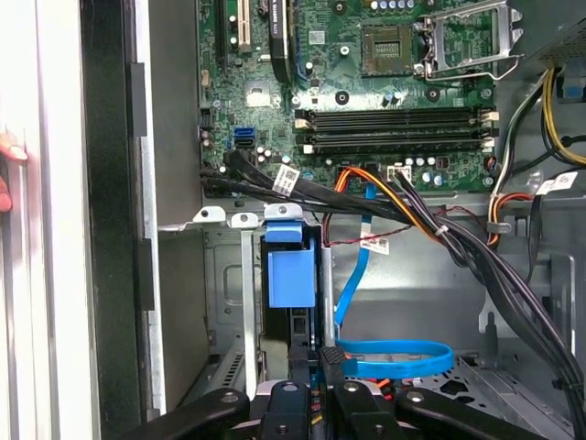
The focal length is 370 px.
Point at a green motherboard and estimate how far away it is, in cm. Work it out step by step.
Pixel: (354, 86)
Endpoints: (200, 95), (493, 95)
Apparent span = 493 - 200 = 293 px
Physical span ≈ 24.3 cm
Distance = focal length * physical span / apparent span = 370 * 24.3 / 293 = 30.7 cm
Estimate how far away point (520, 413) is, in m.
0.221
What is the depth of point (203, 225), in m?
0.172
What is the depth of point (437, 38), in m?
0.292
